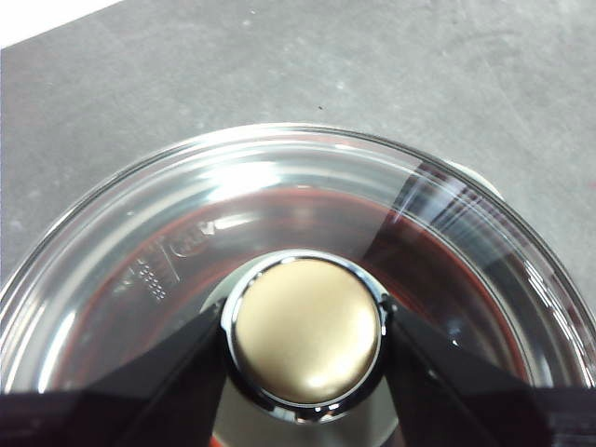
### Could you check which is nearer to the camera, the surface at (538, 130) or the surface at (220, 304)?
The surface at (220, 304).

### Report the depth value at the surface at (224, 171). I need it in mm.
190 millimetres.

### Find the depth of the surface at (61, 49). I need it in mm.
492 millimetres.

